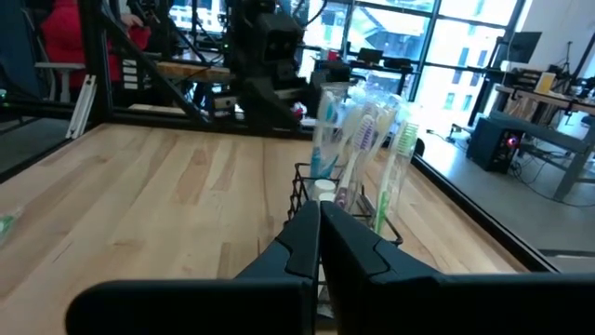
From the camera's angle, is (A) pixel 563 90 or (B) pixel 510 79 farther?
(B) pixel 510 79

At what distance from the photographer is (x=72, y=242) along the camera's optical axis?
1.105ft

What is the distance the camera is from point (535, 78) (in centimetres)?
297.2

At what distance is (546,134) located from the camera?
105.42 inches

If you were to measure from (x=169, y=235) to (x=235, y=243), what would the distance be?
0.08 meters

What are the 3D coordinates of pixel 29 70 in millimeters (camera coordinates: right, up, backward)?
(-2211, 780, -2486)

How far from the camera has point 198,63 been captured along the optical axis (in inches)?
66.62

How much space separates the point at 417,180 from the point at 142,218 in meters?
0.51

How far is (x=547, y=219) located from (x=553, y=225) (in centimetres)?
8.1

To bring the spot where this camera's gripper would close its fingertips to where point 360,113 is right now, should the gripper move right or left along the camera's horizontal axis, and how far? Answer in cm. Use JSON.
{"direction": "right", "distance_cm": 5.2}

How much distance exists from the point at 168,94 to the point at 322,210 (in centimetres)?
68.8

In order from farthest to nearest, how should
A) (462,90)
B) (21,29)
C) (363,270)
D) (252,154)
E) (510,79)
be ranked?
(462,90) → (510,79) → (21,29) → (252,154) → (363,270)

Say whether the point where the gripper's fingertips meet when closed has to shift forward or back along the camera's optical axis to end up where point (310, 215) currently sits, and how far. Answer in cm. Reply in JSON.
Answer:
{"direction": "back", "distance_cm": 1.8}

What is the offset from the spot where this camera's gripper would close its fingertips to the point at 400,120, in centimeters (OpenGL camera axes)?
(8.2, 5.7, -15.8)

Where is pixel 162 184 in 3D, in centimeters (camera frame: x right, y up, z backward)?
(-21.2, -3.2, -47.9)

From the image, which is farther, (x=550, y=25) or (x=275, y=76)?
(x=550, y=25)

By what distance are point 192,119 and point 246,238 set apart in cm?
43.0

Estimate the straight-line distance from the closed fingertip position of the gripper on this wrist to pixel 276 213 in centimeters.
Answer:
34.6

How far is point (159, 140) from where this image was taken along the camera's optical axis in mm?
640

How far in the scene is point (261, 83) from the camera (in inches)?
12.96

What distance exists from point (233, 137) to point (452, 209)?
0.48 meters

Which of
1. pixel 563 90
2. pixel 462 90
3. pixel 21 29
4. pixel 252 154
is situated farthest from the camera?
pixel 462 90

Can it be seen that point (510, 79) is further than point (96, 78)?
Yes

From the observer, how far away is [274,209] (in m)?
0.46

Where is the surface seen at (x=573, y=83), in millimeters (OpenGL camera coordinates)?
(2788, 813, -3008)

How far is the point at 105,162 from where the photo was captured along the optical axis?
1.699ft

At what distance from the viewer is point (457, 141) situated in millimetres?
3594
